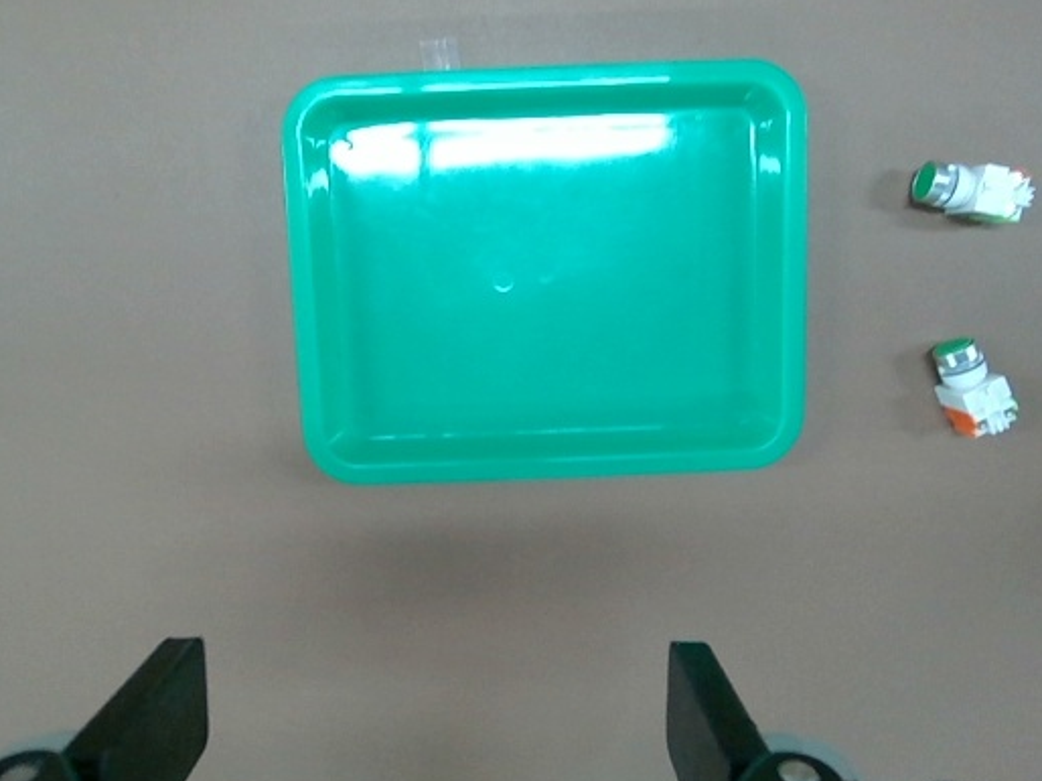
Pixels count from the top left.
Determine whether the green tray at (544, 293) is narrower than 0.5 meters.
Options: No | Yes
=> Yes
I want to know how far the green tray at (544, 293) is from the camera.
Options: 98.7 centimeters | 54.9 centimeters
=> 54.9 centimeters
